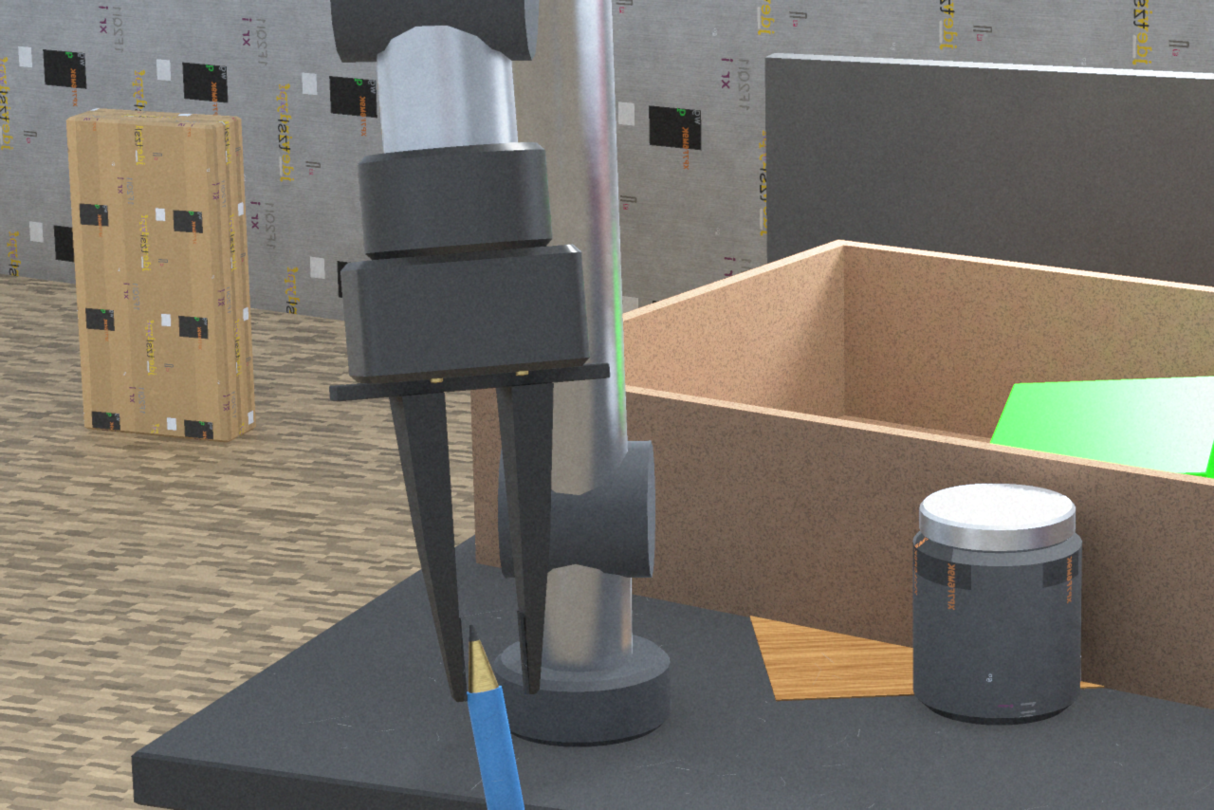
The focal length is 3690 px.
What is the distance between the camera and the jar at (997, 604)?

1.87 m

Compare the depth of the spot at (1016, 298) and the spot at (352, 258). Which is farther?

The spot at (352, 258)

Please tell me the depth of the spot at (951, 301) as seen from the camera.

2.41 m

Depth of the spot at (987, 464) from the viewer?

1.96 m

how far away is the spot at (579, 0) from the camera in this shot

1.74 m

What is the depth value of the spot at (985, 39)?

5.32 m

